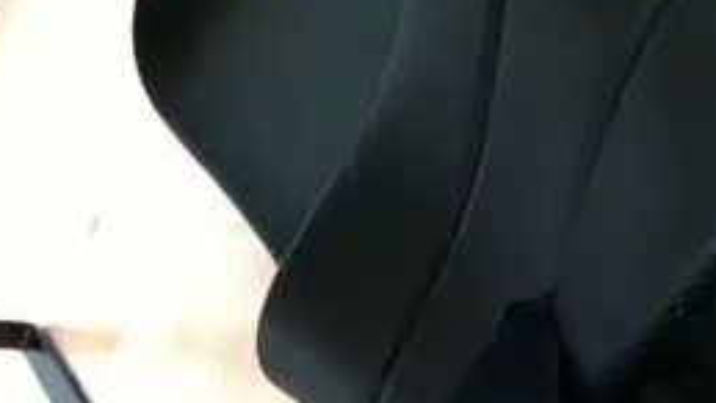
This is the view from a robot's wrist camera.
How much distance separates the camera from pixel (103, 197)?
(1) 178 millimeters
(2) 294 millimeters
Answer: (2) 294 millimeters
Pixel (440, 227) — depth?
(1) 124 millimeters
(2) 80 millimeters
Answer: (1) 124 millimeters
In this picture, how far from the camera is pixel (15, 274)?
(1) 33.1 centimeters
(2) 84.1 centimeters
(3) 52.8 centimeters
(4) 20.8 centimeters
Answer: (1) 33.1 centimeters
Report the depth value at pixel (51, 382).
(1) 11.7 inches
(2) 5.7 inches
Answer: (1) 11.7 inches
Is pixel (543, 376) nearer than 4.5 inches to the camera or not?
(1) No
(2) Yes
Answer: (2) Yes
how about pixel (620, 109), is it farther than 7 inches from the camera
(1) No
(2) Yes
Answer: (1) No
